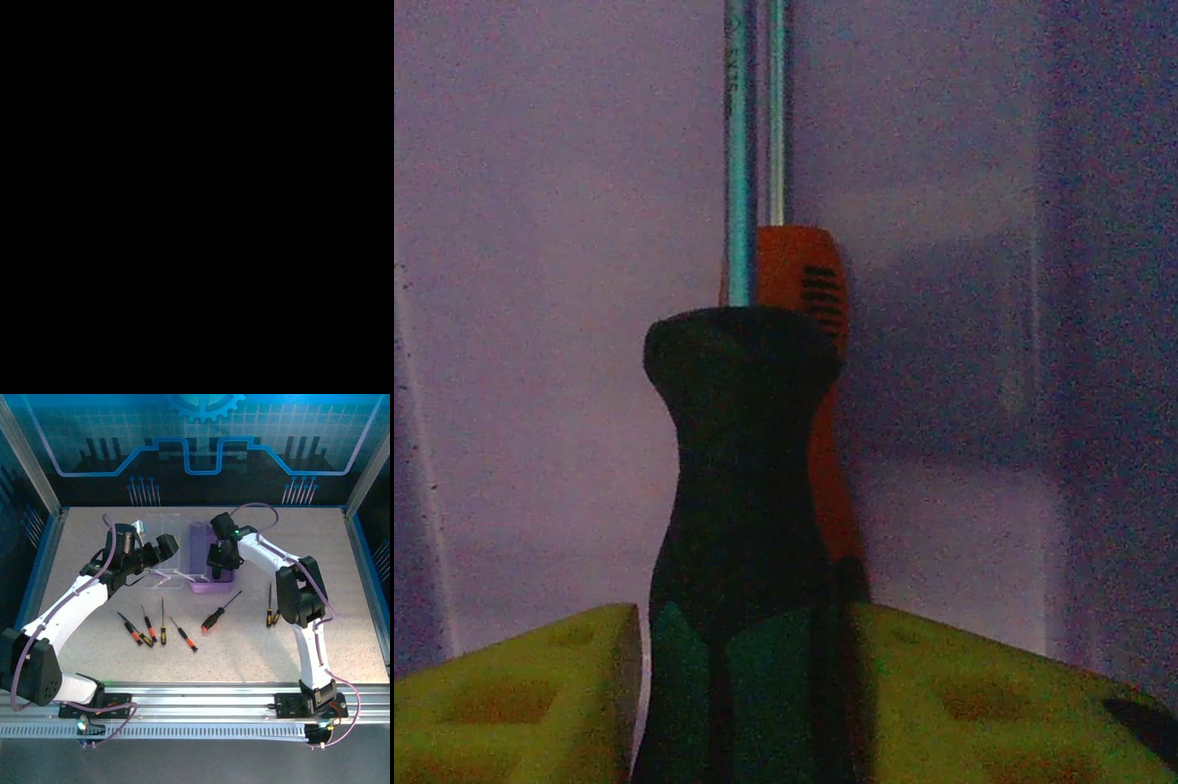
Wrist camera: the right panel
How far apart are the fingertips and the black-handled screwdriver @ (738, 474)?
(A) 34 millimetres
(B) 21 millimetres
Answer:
(A)
